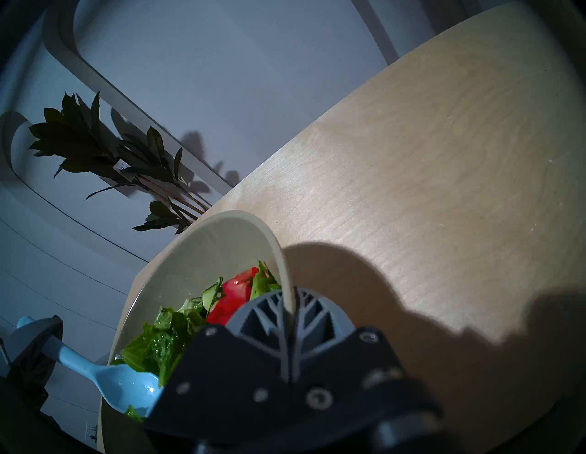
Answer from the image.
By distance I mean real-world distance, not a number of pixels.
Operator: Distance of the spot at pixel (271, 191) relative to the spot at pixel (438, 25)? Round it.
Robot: 67 inches.
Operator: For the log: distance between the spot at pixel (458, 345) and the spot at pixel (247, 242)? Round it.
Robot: 6 inches.
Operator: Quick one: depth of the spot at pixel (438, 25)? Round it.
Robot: 42 inches.
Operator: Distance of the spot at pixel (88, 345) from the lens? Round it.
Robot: 77 inches.
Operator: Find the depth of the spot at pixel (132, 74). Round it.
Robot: 44 inches.
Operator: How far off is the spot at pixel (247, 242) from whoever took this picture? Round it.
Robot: 7 inches.
